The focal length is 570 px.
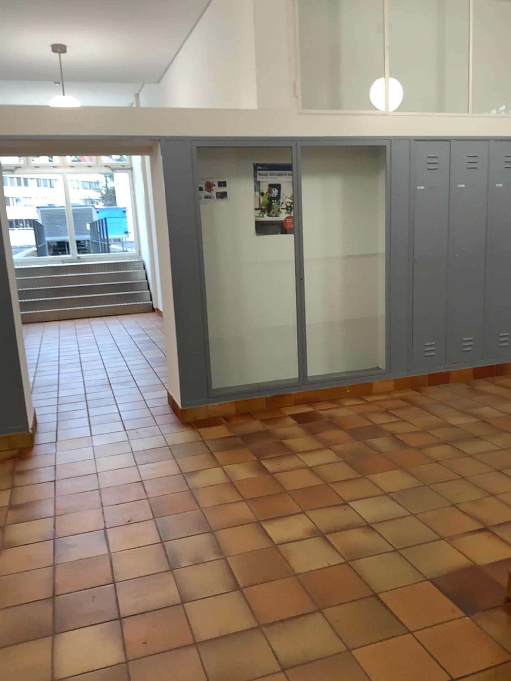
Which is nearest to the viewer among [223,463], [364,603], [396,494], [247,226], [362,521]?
[364,603]

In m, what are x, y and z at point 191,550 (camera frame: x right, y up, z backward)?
(-0.30, -1.03, -2.68)

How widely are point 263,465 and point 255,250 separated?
2035 mm

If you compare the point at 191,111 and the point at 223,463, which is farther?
the point at 191,111

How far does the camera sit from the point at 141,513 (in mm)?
3051

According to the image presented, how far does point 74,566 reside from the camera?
2.59 meters

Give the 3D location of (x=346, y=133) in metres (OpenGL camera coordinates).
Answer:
(0.74, 1.62, -4.57)

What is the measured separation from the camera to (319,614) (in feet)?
7.27

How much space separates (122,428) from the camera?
4.39 m

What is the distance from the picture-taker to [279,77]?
435 centimetres

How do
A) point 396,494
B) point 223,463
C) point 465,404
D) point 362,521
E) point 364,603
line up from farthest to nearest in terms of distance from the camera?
1. point 465,404
2. point 223,463
3. point 396,494
4. point 362,521
5. point 364,603

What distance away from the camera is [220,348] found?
195 inches

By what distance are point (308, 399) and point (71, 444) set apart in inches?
76.8

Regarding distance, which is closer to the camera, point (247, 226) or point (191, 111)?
point (191, 111)

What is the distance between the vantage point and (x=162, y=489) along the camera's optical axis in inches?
131

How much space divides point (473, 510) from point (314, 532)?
847mm

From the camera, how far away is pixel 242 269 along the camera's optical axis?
4.91 m

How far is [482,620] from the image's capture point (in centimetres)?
213

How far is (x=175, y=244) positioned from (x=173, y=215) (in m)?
0.22

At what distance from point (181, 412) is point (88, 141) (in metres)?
2.18

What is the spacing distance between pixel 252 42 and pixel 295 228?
4.67 ft

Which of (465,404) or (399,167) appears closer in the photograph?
(465,404)

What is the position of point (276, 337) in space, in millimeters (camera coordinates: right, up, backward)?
(197, -43, -4973)
